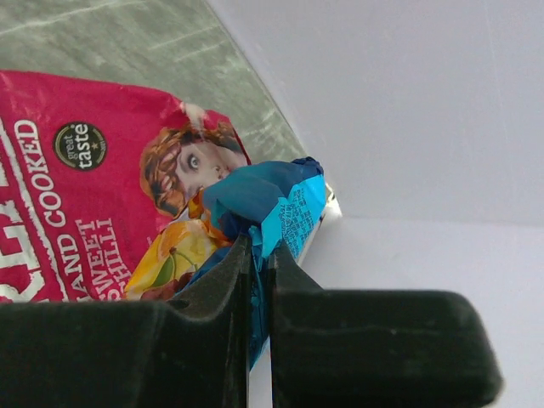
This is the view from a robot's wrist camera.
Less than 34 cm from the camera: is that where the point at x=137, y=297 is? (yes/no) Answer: Yes.
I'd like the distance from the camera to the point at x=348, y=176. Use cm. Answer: 47.0
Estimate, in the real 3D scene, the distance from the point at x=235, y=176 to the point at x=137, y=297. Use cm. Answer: 7.1
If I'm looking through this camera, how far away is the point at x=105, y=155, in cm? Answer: 23.2
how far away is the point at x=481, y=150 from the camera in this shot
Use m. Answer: 0.337
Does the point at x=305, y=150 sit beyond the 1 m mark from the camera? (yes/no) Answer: No.
